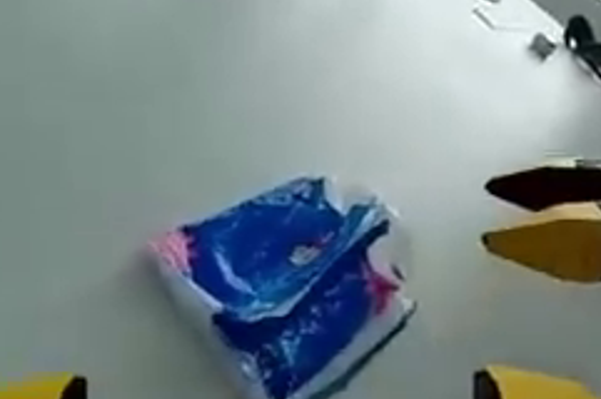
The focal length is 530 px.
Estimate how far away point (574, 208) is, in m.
0.176
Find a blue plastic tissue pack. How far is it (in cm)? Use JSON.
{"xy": [285, 278], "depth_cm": 25.5}
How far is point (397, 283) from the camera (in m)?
0.302
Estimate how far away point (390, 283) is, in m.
0.298
